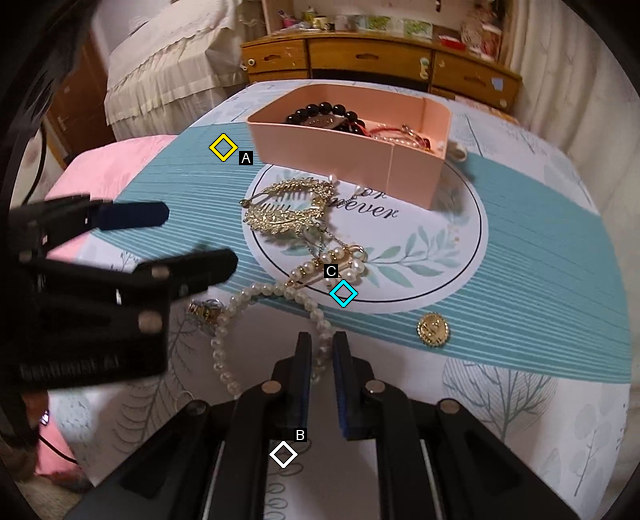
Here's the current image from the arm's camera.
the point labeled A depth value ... 25 cm
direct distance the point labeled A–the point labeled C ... 24 cm
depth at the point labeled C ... 15 cm
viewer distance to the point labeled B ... 10 cm
